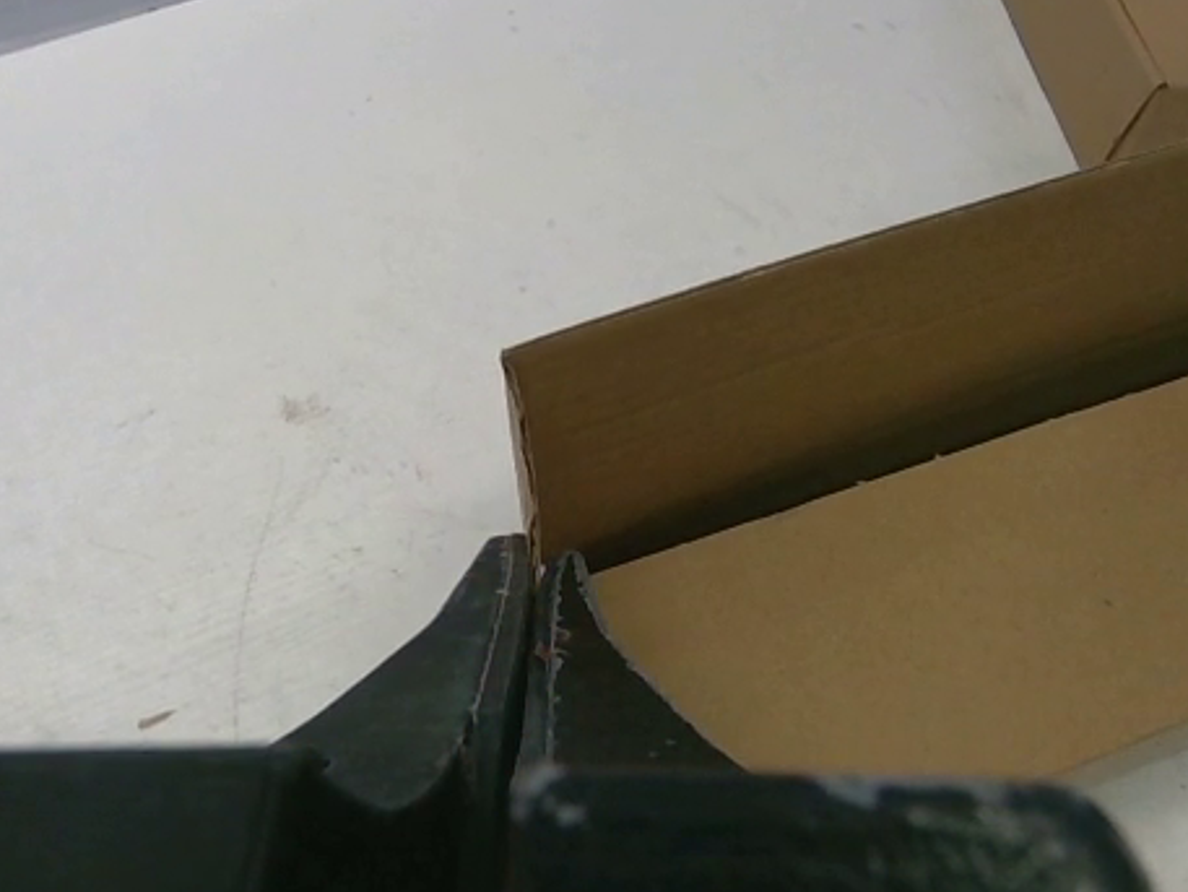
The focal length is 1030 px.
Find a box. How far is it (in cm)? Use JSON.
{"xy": [1020, 482], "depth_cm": 19.7}
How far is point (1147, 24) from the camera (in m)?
0.445
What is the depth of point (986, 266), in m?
0.170
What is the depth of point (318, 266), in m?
0.444
